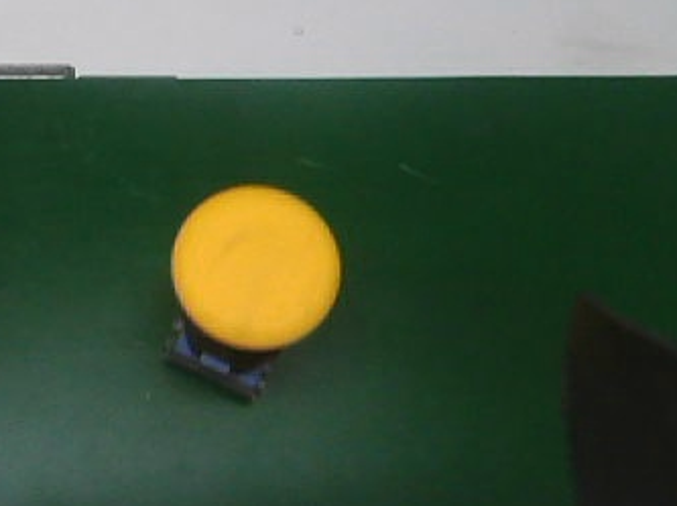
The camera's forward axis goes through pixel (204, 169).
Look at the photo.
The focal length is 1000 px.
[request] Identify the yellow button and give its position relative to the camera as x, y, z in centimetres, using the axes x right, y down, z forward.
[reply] (1.2, 2.1, 23.7)
